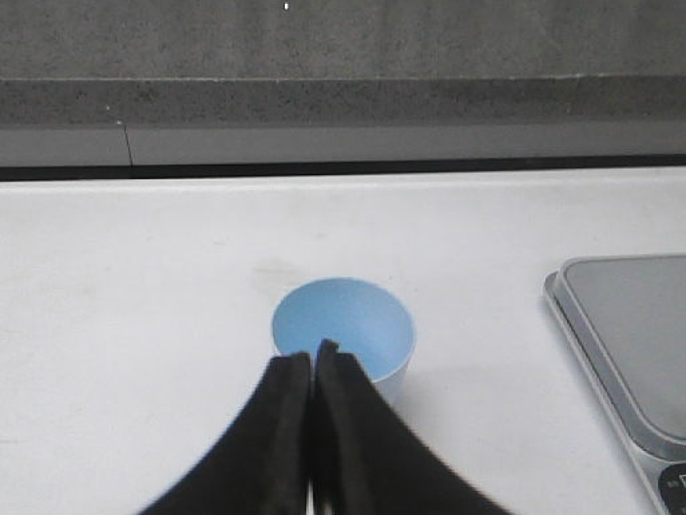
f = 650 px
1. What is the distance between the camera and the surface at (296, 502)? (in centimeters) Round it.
Approximately 8 centimeters.
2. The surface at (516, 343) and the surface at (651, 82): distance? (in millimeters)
Approximately 265 millimeters.
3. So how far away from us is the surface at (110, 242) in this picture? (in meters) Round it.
Approximately 0.50 meters.
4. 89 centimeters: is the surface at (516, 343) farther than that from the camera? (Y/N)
N.
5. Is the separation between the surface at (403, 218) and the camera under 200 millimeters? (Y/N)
N.
